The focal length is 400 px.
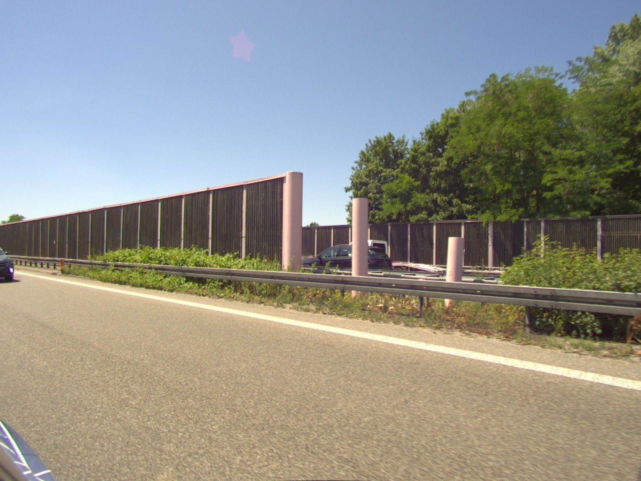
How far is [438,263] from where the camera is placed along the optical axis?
41.0 feet

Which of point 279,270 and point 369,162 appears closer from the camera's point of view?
point 279,270

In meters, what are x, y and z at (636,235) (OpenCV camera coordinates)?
(17.54, -0.30, 21.91)

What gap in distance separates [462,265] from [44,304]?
10.2 meters

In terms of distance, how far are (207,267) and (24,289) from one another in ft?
23.6

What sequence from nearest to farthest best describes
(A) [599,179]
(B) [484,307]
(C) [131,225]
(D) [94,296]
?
(B) [484,307]
(D) [94,296]
(C) [131,225]
(A) [599,179]

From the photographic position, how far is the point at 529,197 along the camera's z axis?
29226 mm

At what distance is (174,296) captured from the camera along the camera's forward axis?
11.5m

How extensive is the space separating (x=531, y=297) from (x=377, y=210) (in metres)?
27.9

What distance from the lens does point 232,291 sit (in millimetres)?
11541

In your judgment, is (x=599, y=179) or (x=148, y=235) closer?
(x=148, y=235)

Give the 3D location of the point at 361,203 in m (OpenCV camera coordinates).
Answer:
(1.04, -0.90, 10.01)

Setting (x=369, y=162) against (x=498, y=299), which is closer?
(x=498, y=299)

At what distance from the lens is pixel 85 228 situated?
23.4 meters

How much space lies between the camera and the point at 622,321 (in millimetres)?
5620

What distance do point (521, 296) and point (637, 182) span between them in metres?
25.9

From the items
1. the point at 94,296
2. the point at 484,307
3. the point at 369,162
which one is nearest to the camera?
the point at 484,307

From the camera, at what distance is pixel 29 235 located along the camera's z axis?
1258 inches

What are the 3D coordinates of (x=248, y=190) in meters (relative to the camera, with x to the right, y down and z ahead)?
(-2.35, -1.60, 13.20)

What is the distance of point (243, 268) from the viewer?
488 inches

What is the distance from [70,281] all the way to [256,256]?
1042cm

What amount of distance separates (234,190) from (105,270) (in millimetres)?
7810

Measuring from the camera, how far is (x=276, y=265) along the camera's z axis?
11637 millimetres
